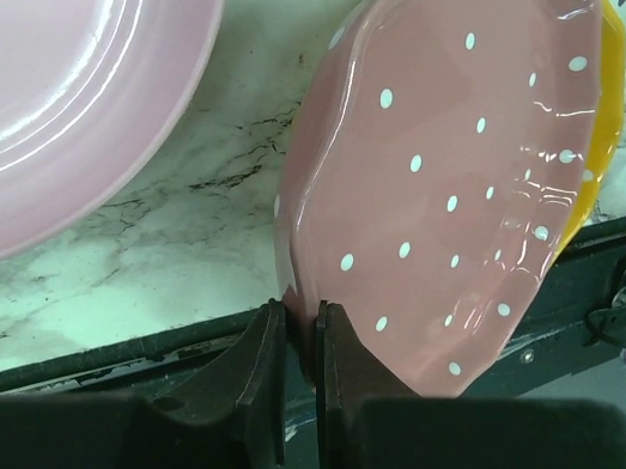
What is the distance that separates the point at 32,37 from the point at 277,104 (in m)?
0.08

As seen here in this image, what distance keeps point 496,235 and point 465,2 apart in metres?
0.11

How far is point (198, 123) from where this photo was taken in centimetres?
18.2

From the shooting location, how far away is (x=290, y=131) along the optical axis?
0.20 metres

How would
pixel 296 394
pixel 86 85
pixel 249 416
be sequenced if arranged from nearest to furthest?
pixel 249 416
pixel 86 85
pixel 296 394

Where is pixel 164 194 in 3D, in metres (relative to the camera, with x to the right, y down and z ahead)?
(-0.058, -0.016, 0.187)

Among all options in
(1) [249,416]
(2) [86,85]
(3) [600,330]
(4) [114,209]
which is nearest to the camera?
(1) [249,416]

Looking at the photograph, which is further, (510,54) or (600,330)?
(600,330)

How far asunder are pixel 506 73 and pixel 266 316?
0.481ft

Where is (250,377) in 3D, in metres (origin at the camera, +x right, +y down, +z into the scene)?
(-0.011, 0.026, 0.085)

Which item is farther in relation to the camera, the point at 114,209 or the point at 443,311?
the point at 443,311

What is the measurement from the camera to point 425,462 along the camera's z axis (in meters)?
0.03

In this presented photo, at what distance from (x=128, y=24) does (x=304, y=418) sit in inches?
8.74

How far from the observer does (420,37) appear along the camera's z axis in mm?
153

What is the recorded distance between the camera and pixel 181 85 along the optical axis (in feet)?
0.44

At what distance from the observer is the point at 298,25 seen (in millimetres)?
182

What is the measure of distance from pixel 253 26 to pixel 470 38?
80 mm

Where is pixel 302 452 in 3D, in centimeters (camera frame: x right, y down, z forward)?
(-0.7, 13.7, 28.8)

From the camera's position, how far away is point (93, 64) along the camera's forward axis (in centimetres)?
15.2

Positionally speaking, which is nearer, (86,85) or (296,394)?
(86,85)

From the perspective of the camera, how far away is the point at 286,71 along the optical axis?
7.37 inches

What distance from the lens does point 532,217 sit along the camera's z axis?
245 millimetres
